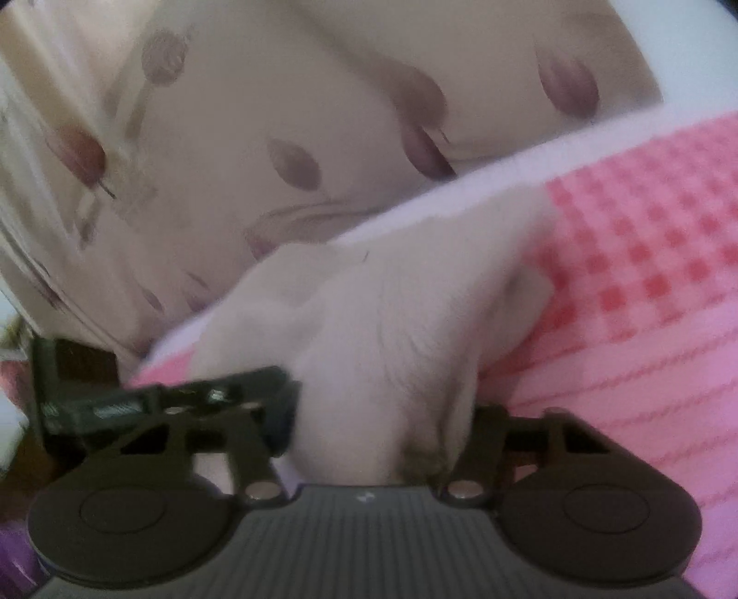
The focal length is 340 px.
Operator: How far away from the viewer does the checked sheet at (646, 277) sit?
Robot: ~13cm
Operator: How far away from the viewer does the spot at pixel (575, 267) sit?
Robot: ~17cm
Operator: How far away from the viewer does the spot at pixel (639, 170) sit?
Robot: ~17cm
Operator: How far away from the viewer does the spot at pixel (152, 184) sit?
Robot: ~41cm
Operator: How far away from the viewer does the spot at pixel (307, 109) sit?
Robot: ~32cm
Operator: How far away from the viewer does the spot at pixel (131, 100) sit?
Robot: ~32cm
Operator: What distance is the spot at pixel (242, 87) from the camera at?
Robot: ~31cm
